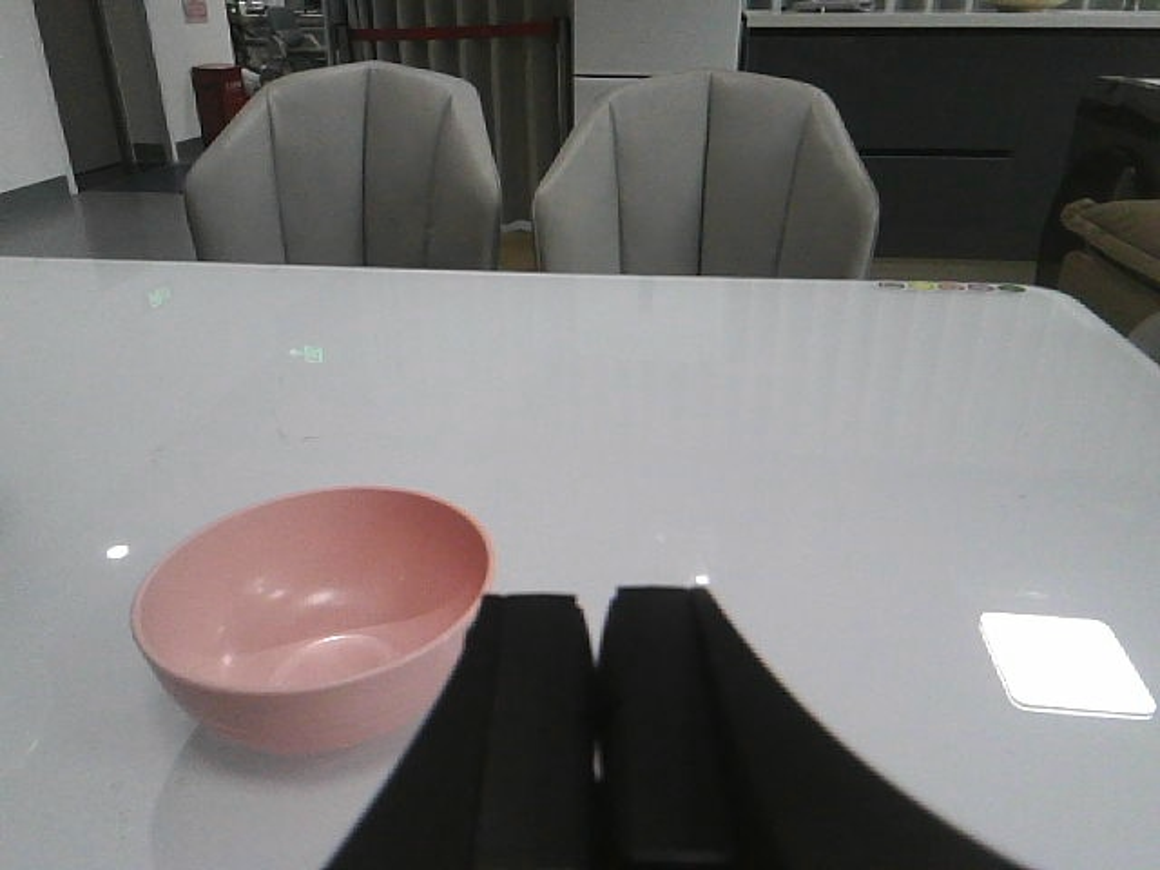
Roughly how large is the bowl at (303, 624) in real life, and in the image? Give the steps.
Real span ≈ 12.3 cm
Edges: (157, 672), (492, 565)
Span in pixels = √((492 - 157)² + (672 - 565)²) = 352 px
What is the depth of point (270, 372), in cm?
67.4
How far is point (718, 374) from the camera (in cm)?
66.0
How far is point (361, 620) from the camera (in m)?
0.388
